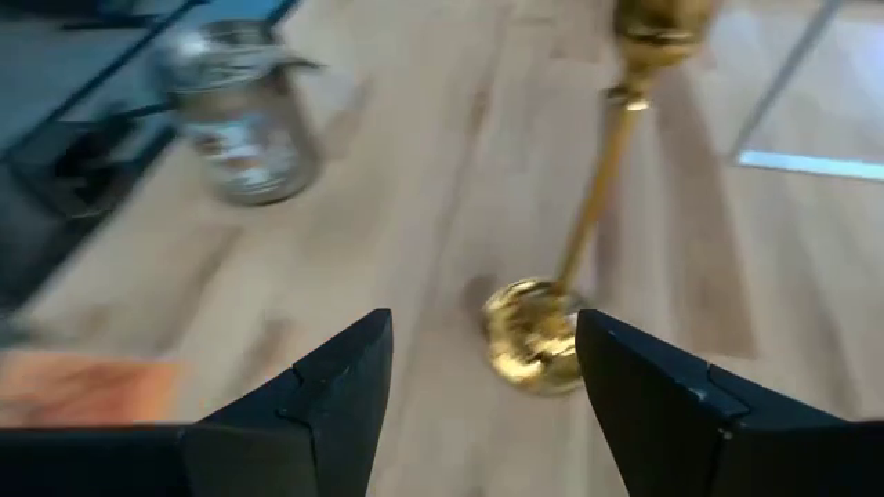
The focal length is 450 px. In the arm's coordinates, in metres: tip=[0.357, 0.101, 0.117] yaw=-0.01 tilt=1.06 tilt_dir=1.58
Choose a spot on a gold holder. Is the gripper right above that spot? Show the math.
Gold holder: pixel (532, 308)
Going straight down, the gripper lands at: (484, 462)
Offset right in the picture ~ 0.028 m
Offset up in the picture ~ 0.074 m
Picture right, in the arm's axes = (cos(yaw), sin(yaw)) = (cos(-0.01), sin(-0.01)) = (1.000, -0.010)
Picture up, in the arm's axes = (-sin(yaw), cos(yaw)) = (0.010, 1.000)
Move = offset right * picture right + offset up * picture up = 0.028 * (1.000, -0.010) + 0.074 * (0.010, 1.000) = (0.029, 0.074) m
Goal = tip + move = (0.357, 0.101) + (0.029, 0.074) = (0.386, 0.175) m
Distance to move = sqrt(0.029**2 + 0.074**2) = 0.079 m
Lined up (within 0.02 m)? 0.079 >= 0.02, so no
